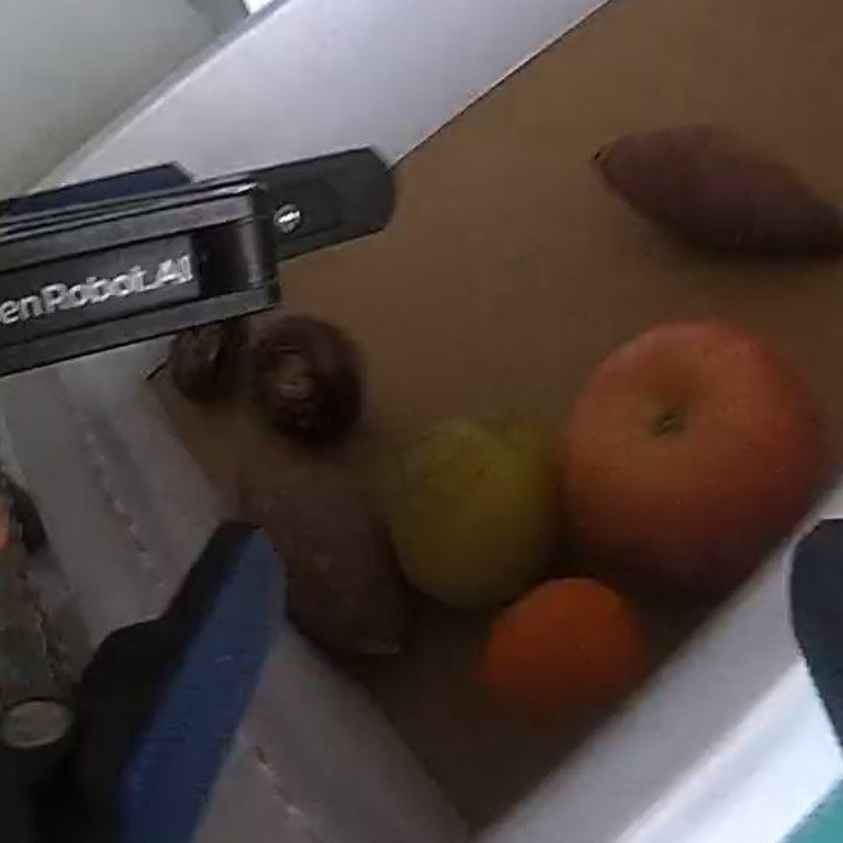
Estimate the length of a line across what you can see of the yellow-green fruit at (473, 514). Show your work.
Real size ≈ 4.8 cm
Edges: (473, 421), (473, 609)
Apparent size = 609 − 421 = 188 px
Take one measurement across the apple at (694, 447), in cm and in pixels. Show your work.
Real size ≈ 6.4 cm
Edges: (587, 555), (784, 358)
Apparent size = √((784 − 587)² + (555 − 358)²) = 279 px
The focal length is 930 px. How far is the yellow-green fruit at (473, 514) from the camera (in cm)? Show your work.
Distance from the camera = focal length × real size / apparent size = 930 × 4.8 / 188 = 23.7 cm
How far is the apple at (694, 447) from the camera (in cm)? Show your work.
Distance from the camera = focal length × real size / apparent size = 930 × 6.4 / 279 = 21.3 cm
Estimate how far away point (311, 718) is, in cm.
17.5
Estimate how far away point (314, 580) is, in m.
0.225
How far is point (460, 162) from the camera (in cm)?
37.3
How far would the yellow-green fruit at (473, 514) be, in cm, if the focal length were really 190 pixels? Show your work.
Distance from the camera = focal length × real size / apparent size = 190 × 4.8 / 188 = 4.9 cm
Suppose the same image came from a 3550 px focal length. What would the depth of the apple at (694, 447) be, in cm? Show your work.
Distance from the camera = focal length × real size / apparent size = 3550 × 6.4 / 279 = 81.4 cm
